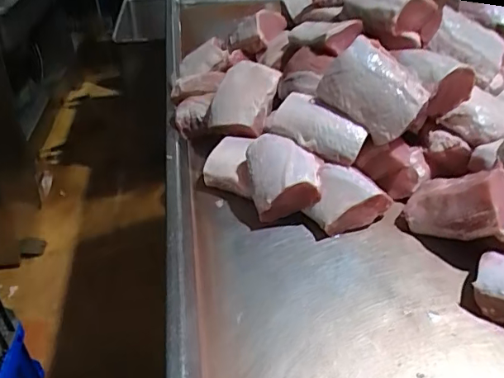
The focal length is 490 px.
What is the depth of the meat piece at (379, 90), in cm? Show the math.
Edges: (333, 60), (412, 122)
True size: about 16.9 cm
Size in pixels = sqrt((412 - 333)^2 + (122 - 60)^2) = 100 px
Depth = focal length * true size / size in pixels = 490 * 16.9 / 100 = 82.8 cm
